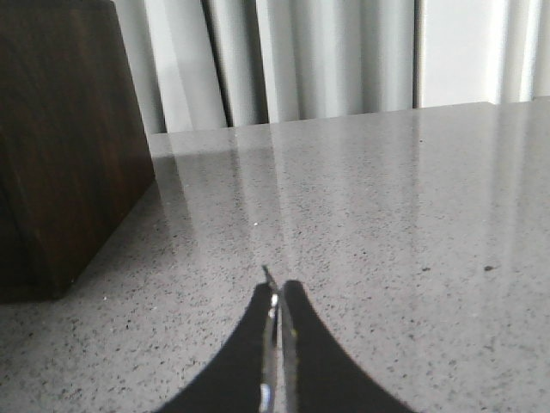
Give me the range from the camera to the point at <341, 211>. about 39.2 centimeters
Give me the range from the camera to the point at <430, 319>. about 24.5 centimeters
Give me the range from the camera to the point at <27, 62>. about 28.4 centimeters
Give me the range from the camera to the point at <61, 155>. about 31.6 centimeters
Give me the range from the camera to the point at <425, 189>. about 41.4 centimeters
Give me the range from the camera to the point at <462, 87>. about 71.2 centimeters
